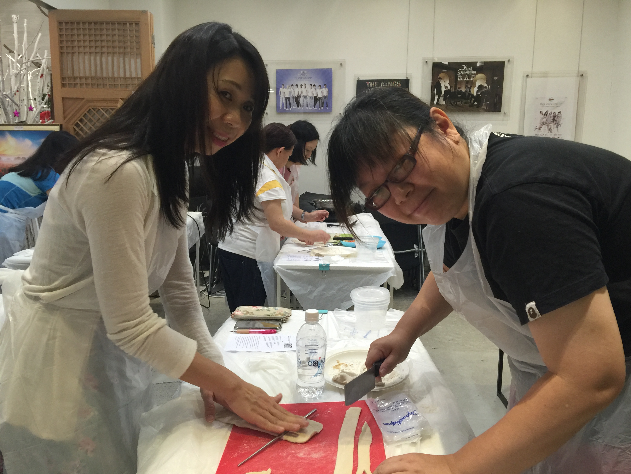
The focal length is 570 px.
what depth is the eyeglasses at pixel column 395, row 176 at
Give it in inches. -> 38.8 in
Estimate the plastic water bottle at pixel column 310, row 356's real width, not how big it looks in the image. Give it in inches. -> 2.6 in
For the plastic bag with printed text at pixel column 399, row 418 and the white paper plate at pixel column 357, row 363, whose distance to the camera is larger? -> The white paper plate
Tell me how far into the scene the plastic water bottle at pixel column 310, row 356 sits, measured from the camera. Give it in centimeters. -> 126.4 cm
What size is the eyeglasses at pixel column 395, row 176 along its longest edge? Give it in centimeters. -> 16.9 cm
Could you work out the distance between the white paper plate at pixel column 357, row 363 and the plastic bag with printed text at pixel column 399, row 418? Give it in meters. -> 0.258 m
